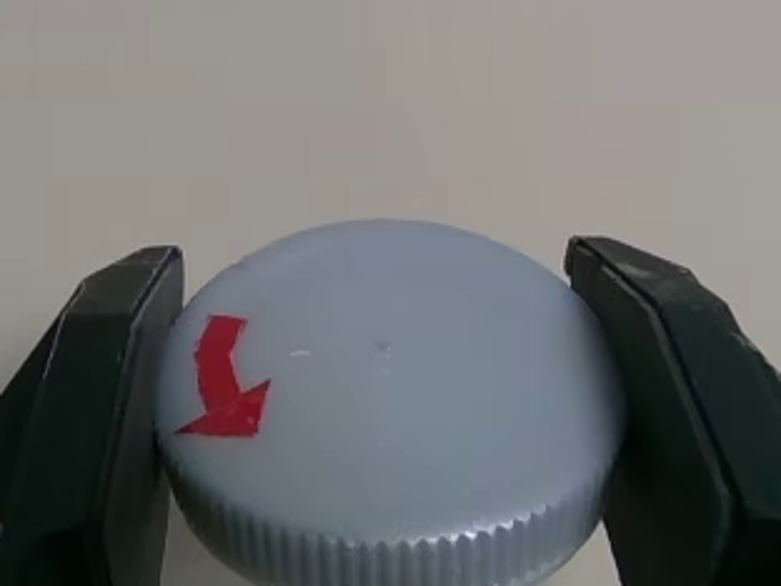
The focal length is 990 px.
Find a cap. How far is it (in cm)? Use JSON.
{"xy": [386, 406], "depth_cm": 9.6}
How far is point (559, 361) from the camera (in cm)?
10.2
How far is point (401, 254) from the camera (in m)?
0.113
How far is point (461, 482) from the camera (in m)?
0.090
